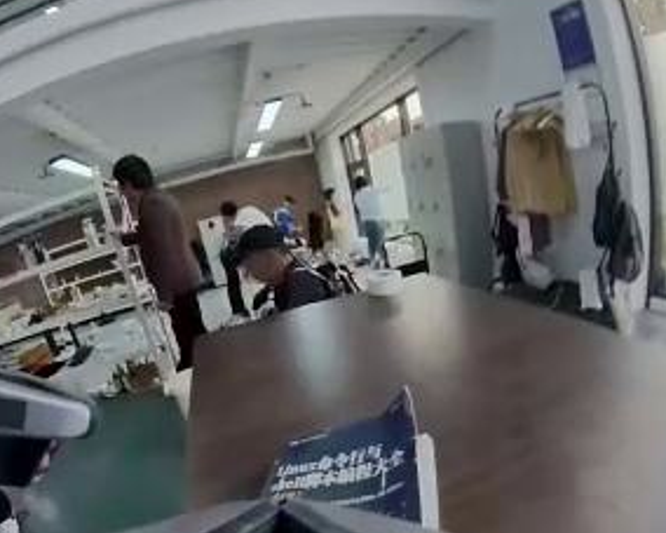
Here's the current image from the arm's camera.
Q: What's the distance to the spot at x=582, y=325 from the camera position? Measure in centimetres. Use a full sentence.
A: The spot at x=582, y=325 lies at roughly 65.2 centimeters from the camera.
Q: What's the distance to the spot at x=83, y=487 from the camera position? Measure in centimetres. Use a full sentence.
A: The spot at x=83, y=487 lies at roughly 137.5 centimeters from the camera.
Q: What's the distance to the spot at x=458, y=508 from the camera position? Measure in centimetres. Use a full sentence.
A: The spot at x=458, y=508 lies at roughly 30.4 centimeters from the camera.
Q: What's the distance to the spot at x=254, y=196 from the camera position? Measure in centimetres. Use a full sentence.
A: The spot at x=254, y=196 lies at roughly 573.9 centimeters from the camera.
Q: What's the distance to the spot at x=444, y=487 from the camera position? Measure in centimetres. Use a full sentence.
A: The spot at x=444, y=487 lies at roughly 33.5 centimeters from the camera.
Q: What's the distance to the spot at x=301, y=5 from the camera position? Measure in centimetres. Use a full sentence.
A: The spot at x=301, y=5 lies at roughly 236.7 centimeters from the camera.
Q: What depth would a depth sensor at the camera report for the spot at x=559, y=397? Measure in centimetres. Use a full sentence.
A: In camera coordinates, the spot at x=559, y=397 has a depth of 45.3 centimeters.
